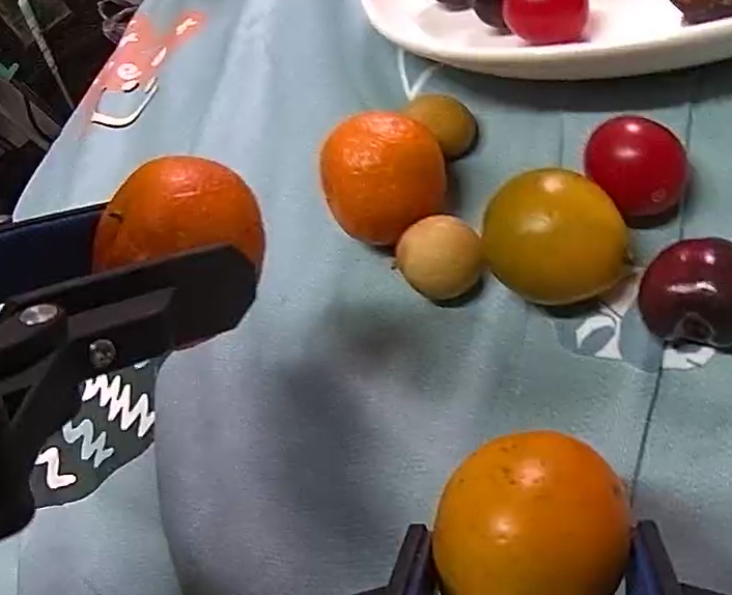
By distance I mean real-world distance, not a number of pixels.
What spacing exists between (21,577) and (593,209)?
0.295m

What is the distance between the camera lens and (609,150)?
6.67 inches

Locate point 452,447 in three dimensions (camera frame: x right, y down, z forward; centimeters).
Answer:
(2.4, 4.2, 17.5)

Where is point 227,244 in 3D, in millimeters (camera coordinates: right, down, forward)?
(-28, -11, 127)

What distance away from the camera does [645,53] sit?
0.172 metres

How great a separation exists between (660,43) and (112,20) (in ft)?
4.438

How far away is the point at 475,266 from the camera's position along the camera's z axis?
19.1 centimetres

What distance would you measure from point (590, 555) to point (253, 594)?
0.424 feet

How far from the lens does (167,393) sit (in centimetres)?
24.1

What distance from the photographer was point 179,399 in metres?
0.238

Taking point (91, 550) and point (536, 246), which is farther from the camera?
point (91, 550)

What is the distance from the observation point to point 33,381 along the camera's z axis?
0.289 feet

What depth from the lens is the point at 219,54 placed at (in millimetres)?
402

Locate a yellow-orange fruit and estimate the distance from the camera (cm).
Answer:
(533, 533), 9.2 cm

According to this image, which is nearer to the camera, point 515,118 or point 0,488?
point 0,488

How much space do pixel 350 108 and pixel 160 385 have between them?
5.73 inches

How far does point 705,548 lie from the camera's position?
0.411 feet

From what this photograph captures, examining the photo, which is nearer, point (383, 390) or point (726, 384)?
point (726, 384)
